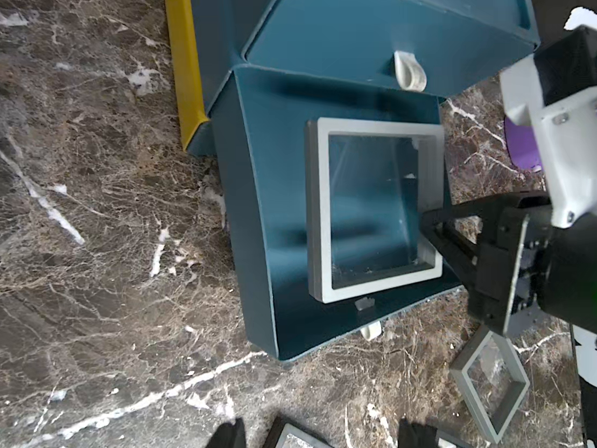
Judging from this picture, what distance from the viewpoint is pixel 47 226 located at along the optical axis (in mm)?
284

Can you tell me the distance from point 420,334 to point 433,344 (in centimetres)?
2.5

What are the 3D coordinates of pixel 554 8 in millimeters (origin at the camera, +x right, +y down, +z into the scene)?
(423, -332, 568)

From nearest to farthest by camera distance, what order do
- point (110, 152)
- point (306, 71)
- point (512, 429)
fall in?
point (306, 71) < point (110, 152) < point (512, 429)

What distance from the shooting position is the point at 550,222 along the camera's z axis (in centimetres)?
16.9

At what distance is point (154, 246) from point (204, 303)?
62 millimetres

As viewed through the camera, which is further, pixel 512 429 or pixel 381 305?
pixel 512 429

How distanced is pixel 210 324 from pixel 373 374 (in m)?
0.19

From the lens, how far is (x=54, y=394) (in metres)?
0.27

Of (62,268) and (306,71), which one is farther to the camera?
(62,268)

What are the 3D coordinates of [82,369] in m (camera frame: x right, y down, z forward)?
(-0.156, 0.100, 0.276)

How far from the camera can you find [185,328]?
313 mm

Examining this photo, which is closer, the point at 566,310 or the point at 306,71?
the point at 566,310

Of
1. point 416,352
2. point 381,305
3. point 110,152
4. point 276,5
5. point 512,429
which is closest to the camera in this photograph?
point 276,5

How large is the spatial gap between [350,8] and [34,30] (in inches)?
10.49

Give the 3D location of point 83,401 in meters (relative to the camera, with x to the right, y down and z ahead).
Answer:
(-0.154, 0.121, 0.273)

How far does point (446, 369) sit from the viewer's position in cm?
44.3

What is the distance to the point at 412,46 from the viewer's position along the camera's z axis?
0.21 m

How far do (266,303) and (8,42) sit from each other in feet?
0.89

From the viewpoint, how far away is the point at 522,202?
7.08 inches

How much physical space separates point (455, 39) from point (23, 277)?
321 mm

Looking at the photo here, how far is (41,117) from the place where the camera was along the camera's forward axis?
0.29 meters

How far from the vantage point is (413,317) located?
1.420 feet
